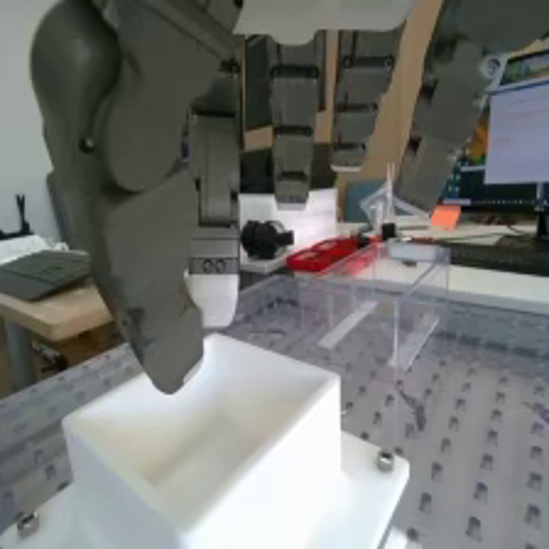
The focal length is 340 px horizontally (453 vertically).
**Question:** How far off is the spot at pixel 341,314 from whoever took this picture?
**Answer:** 38.4 cm

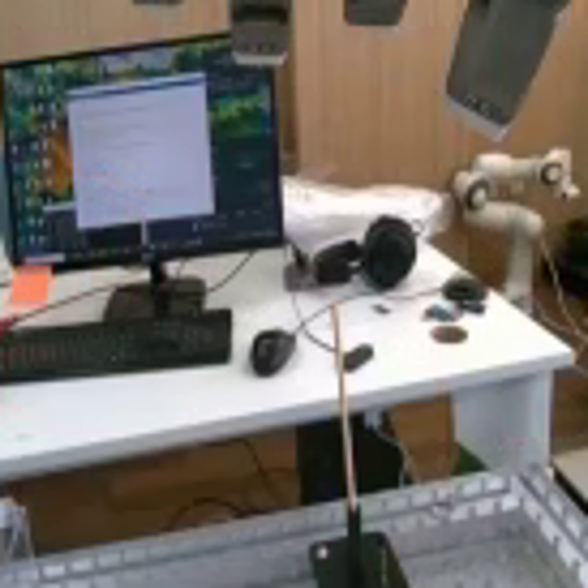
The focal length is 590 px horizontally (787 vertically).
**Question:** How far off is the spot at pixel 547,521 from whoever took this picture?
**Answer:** 54.5 cm

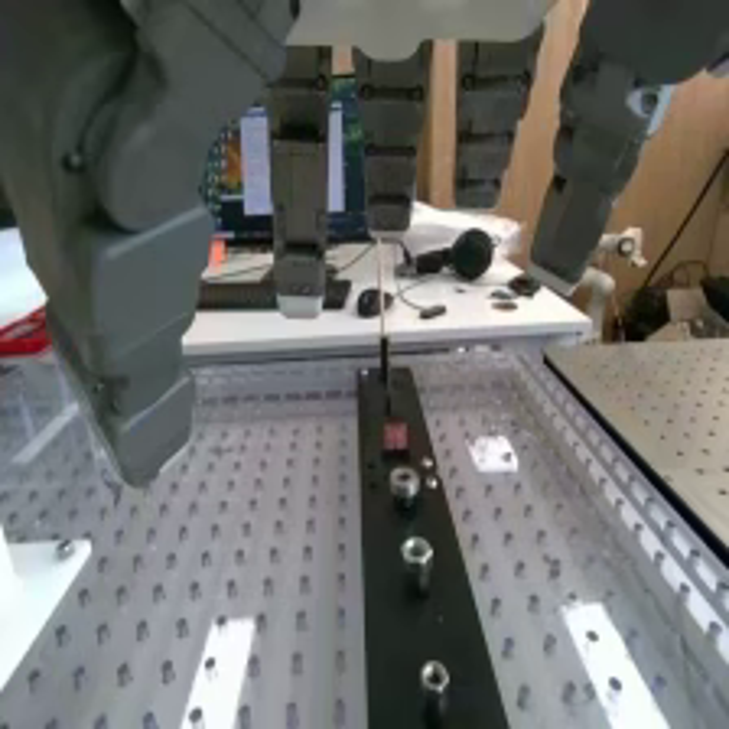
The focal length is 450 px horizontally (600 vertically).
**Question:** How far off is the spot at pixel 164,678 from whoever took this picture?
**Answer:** 24.6 cm

